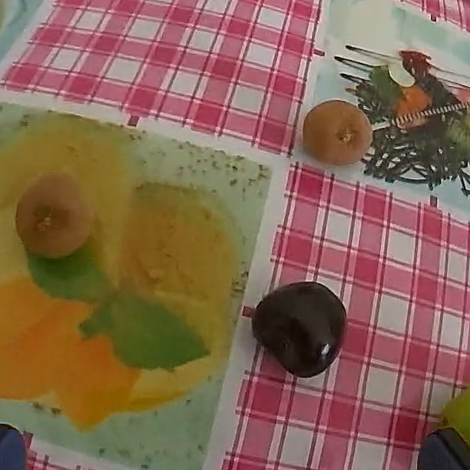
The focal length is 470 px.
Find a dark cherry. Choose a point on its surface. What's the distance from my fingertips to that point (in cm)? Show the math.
Where the fingertips would meet: at (217, 411), depth ~ 13.1 cm
Dark cherry: at (302, 319), depth ~ 13.4 cm
Forward = object depth - fingertip depth = 13.4 - 13.1 = 0.3 cm
Right of the fingertips ~ 2.4 cm
Down from the fingertips ~ -2.6 cm
Straight-line distance = sqrt(forward**2 + right**2 + down**2) = sqrt(0.3**2 + 2.4**2 + (-2.6)**2) = 3.6 cm
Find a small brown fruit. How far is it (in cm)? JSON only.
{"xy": [54, 218], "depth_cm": 13.2}
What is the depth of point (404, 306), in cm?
16.2
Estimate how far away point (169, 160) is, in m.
0.17
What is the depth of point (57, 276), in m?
0.15
